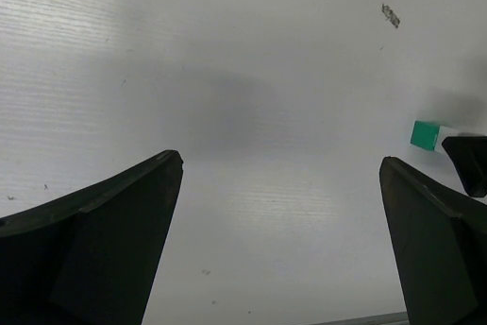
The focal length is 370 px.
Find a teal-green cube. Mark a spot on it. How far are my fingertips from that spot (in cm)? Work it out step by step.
Where the fingertips would meet: at (278, 162), depth: about 14.9 cm
Teal-green cube: at (424, 136), depth: about 44.0 cm
Forward = object depth - fingertip depth = 44.0 - 14.9 = 29.1 cm
Right of the fingertips: about 16.1 cm
Down from the fingertips: about 0.2 cm
Straight-line distance = sqrt(forward^2 + right^2 + down^2) = sqrt(29.1^2 + 16.1^2 + 0.2^2) = 33.3 cm
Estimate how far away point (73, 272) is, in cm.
7.8
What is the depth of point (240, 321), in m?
0.417
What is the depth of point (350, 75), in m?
0.401
